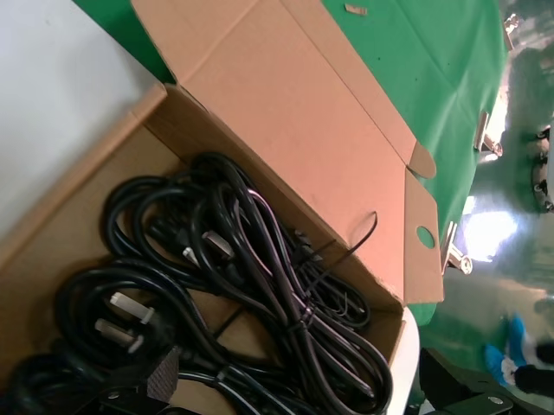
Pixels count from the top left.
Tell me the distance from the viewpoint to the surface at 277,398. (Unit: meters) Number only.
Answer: 0.219
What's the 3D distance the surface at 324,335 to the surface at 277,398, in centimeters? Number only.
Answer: 5.1
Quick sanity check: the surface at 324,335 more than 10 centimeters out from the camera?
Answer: Yes
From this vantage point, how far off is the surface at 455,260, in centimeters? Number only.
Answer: 44.7
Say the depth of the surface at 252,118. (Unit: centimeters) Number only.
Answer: 21.3
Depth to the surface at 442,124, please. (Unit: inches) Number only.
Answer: 17.9
